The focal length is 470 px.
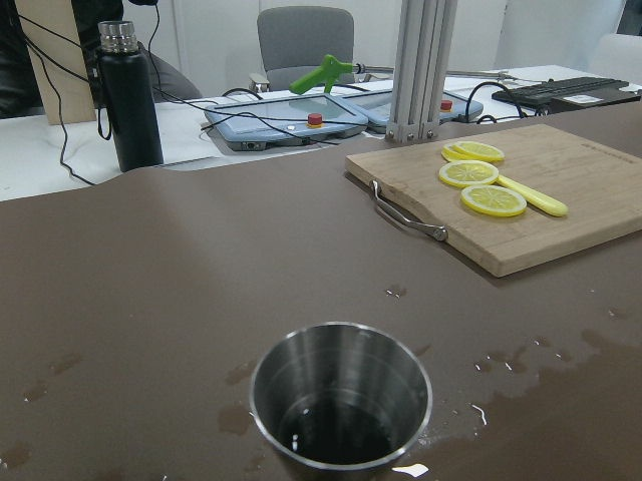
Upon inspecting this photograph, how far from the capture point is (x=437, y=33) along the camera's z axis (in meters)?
0.56

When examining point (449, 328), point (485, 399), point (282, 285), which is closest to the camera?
point (485, 399)

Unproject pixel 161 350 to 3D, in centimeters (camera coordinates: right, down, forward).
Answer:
(-10.0, 6.7, 29.0)

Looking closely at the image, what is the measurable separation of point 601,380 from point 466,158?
11.75 inches

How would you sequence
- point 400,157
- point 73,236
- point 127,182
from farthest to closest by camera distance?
1. point 400,157
2. point 127,182
3. point 73,236

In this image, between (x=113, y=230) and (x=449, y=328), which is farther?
(x=113, y=230)

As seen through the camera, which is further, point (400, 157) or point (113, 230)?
point (400, 157)

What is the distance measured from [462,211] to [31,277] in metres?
0.36

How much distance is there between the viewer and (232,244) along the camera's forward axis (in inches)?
15.69

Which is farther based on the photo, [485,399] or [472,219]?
[472,219]

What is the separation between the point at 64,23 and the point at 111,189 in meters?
0.63

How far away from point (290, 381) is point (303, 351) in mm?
15

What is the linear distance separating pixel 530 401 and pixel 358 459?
0.382 feet

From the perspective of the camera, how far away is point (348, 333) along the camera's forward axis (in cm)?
22.0

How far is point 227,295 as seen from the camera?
339mm

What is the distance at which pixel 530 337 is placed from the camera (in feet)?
1.02

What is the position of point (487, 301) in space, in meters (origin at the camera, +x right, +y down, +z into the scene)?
(0.121, 0.042, 0.342)

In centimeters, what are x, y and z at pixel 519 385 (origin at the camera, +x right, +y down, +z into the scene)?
(11.6, 8.4, 27.5)

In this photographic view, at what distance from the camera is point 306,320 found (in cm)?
31.9

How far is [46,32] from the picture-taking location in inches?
35.30

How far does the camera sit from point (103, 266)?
1.200 feet

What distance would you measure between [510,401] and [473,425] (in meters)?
0.03

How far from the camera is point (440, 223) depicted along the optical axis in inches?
16.15
